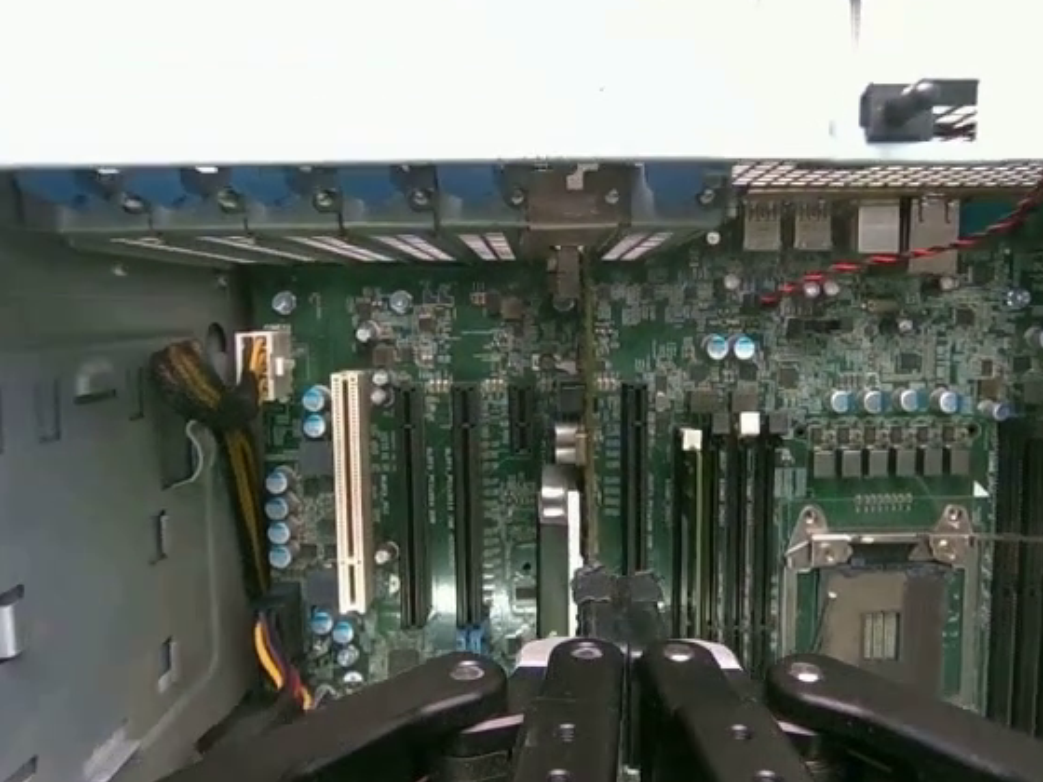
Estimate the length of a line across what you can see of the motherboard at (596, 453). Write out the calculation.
Actual size ≈ 28.1 cm
Edge pixels: (267, 453), (1023, 453)
Size in the image = 1023 − 267 = 756 px
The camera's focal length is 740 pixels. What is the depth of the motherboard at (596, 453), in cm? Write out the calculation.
Distance = focal length × actual size ÷ size in the image = 740 × 28.1 ÷ 756 = 27.5 cm
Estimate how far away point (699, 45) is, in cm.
27.9
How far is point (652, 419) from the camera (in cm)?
27.0
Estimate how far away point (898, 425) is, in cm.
27.3
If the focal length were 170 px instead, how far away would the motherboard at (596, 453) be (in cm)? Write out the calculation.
Distance = focal length × actual size ÷ size in the image = 170 × 28.1 ÷ 756 = 6.3 cm
